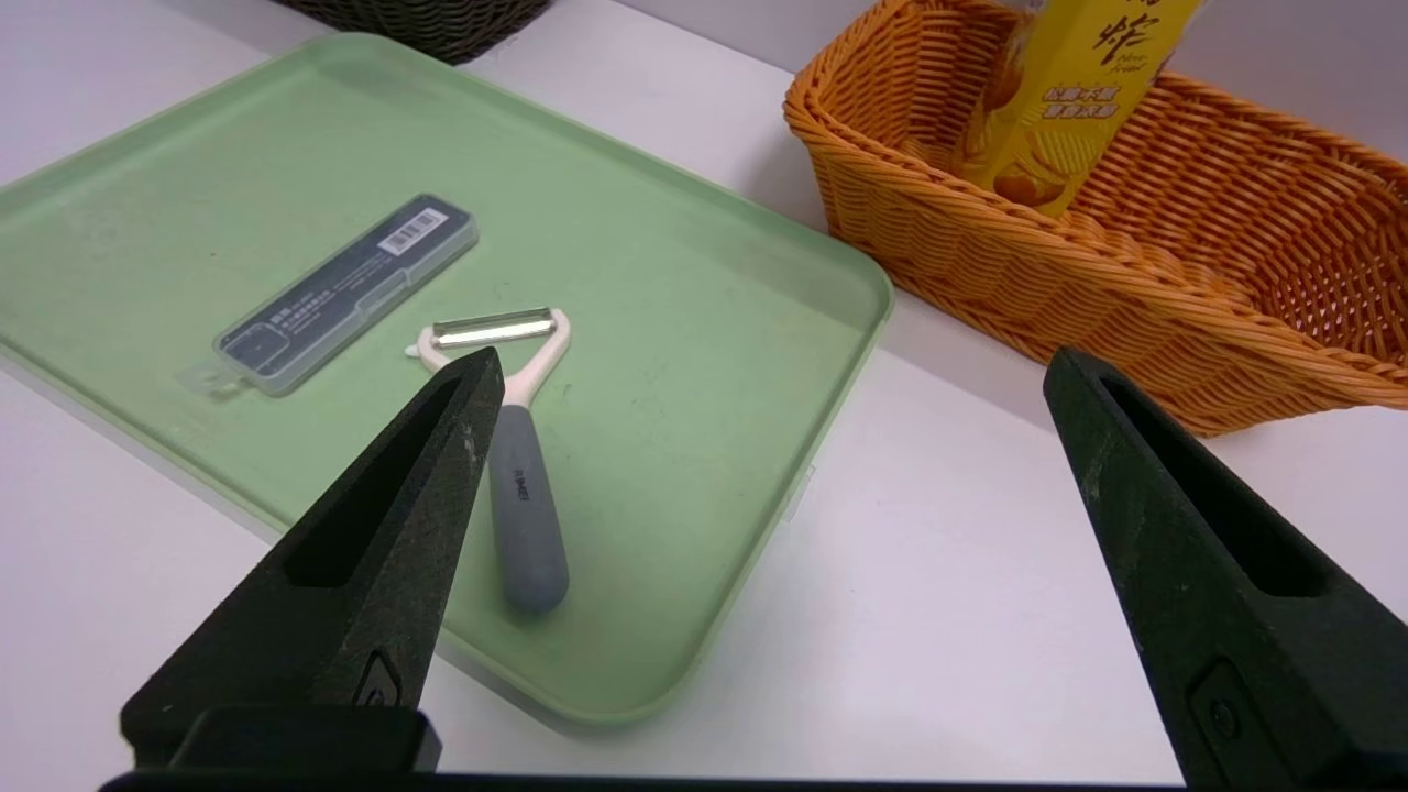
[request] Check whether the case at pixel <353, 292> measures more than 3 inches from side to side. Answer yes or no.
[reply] no
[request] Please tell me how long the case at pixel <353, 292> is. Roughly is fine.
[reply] 5 inches
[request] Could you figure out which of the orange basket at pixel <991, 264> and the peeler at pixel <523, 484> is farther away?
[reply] the orange basket
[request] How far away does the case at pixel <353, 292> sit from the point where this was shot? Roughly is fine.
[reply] 12 inches
